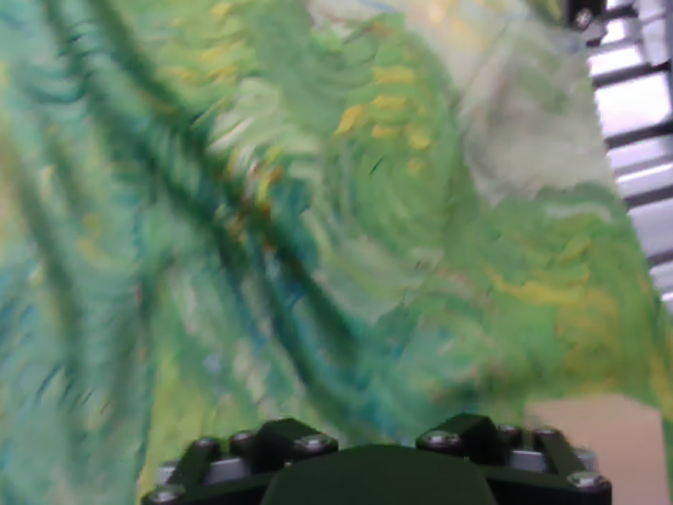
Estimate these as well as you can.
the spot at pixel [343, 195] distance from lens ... 40.0 cm
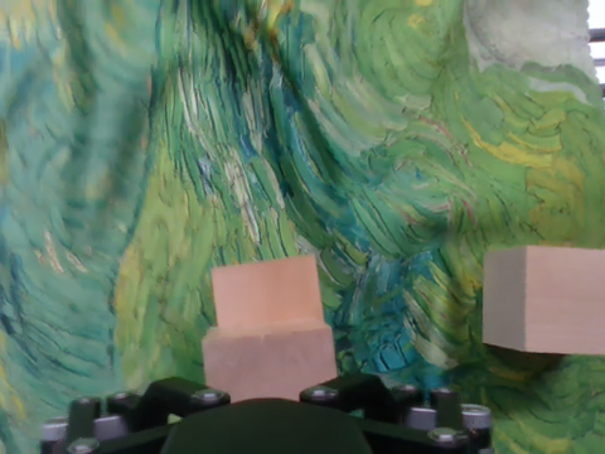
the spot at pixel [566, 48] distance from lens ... 39.9 cm
